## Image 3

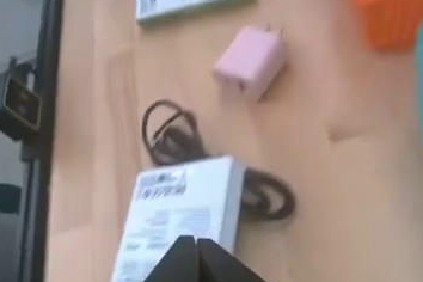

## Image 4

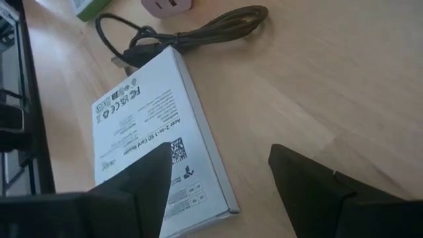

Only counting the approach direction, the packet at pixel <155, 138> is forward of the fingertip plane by 0.7 inches.
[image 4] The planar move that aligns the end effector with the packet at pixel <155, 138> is 1.7 inches to the left and 0.0 inches up.
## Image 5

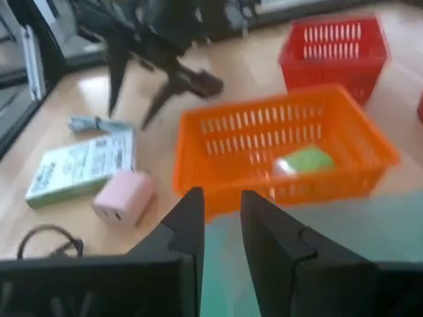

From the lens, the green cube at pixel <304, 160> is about 9.1 inches away.
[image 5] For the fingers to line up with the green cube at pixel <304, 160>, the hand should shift 2.8 inches to the right.
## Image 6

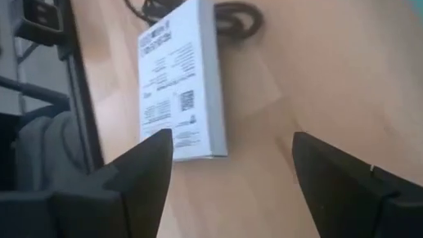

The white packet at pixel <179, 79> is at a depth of 7.6 inches.
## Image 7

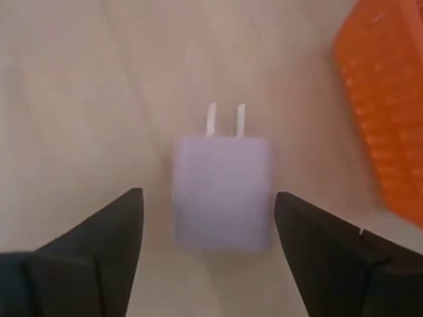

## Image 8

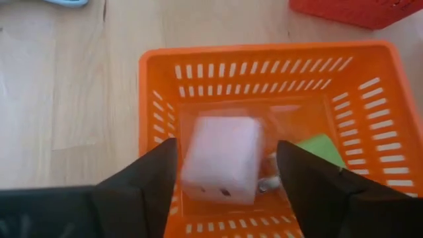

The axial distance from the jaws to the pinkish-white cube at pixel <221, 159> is 0.4 inches.
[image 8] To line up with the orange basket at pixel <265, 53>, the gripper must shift right.
